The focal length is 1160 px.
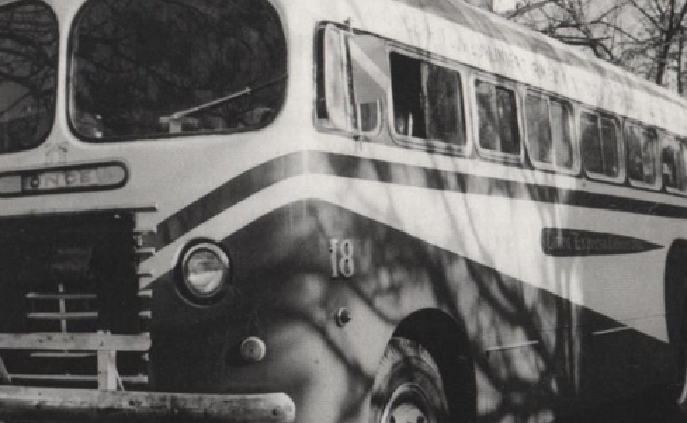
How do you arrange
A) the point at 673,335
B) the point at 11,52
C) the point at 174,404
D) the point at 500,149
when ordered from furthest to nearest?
the point at 673,335 → the point at 500,149 → the point at 11,52 → the point at 174,404

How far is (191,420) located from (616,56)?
1788cm

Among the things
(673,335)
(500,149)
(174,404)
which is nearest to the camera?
(174,404)

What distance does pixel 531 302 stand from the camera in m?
7.26

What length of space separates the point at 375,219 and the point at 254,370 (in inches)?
39.9

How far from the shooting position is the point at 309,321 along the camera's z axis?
200 inches

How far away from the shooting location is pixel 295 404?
16.5 ft

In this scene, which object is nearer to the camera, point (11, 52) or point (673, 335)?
point (11, 52)

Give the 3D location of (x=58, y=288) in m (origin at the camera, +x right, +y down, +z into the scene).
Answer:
(-1.35, 0.37, 5.44)

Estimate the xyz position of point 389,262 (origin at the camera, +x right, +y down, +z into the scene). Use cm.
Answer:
(22, 25, 566)

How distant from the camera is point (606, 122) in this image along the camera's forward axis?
8.91 m

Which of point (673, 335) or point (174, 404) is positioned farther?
point (673, 335)

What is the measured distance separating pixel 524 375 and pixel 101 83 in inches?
124

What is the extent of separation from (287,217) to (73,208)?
1077mm

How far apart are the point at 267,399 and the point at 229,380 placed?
0.82 feet

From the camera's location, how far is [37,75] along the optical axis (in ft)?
18.9

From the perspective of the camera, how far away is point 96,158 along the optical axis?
17.9ft

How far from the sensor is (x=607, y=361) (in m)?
8.45

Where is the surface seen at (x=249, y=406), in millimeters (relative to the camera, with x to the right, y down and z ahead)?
(-395, 820, 4854)

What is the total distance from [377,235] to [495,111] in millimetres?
1775

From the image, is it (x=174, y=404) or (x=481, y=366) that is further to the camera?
(x=481, y=366)

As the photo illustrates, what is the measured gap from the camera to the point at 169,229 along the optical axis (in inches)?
206

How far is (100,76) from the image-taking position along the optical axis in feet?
18.3
